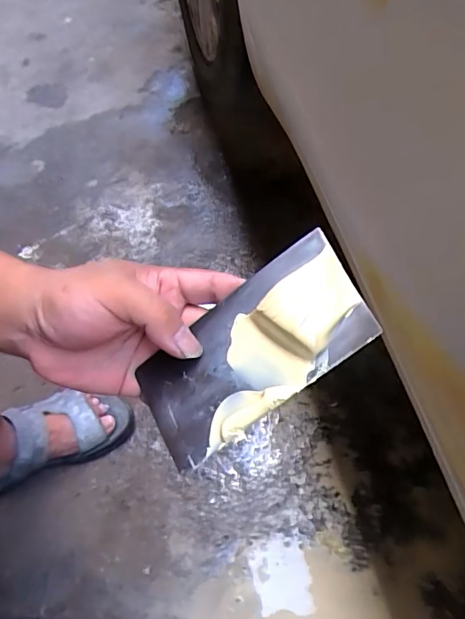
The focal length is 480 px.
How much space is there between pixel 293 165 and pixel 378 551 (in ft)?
2.455

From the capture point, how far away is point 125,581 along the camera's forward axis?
63.7 cm

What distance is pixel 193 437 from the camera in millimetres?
255

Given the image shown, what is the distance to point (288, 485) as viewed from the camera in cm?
69.0

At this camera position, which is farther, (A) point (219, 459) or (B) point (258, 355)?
(A) point (219, 459)

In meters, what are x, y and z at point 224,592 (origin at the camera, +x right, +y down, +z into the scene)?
(-0.011, 0.376, 0.630)

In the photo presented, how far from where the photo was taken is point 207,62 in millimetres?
1005

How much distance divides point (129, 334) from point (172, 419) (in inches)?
2.36

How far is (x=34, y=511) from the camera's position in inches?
26.76

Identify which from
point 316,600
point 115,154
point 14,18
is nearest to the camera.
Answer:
point 316,600

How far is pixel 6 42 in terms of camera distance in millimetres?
1269

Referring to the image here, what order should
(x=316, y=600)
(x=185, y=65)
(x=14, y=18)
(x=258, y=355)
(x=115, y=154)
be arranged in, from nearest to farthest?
1. (x=258, y=355)
2. (x=316, y=600)
3. (x=115, y=154)
4. (x=185, y=65)
5. (x=14, y=18)

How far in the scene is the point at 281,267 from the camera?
10.99 inches

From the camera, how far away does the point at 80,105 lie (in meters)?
1.175

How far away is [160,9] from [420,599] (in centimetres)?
143.9

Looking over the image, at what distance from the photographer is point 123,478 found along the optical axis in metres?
0.708

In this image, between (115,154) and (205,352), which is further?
(115,154)

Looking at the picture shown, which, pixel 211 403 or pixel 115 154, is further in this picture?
pixel 115 154

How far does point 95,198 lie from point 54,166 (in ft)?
0.487

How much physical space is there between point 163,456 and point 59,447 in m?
0.151

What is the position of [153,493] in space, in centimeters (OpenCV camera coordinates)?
(-11.5, 26.9, 69.4)

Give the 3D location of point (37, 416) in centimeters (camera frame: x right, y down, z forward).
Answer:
(-28.1, 15.4, 68.3)

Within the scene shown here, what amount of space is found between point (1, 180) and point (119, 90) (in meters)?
0.383
